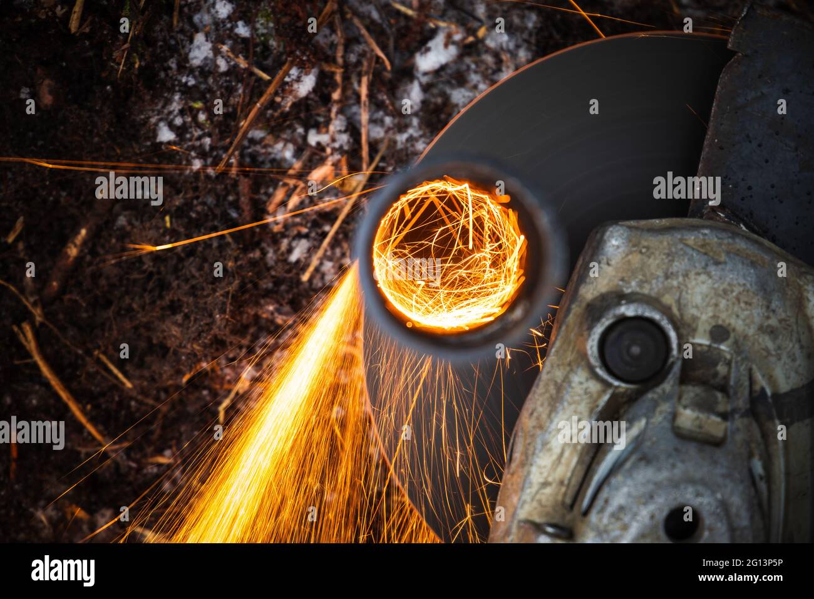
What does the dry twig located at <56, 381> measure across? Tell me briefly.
Somewhere near 0.5cm.
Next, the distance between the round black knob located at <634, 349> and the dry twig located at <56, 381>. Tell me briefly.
Best guess: 27.3cm.
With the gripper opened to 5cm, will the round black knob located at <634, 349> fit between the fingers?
yes
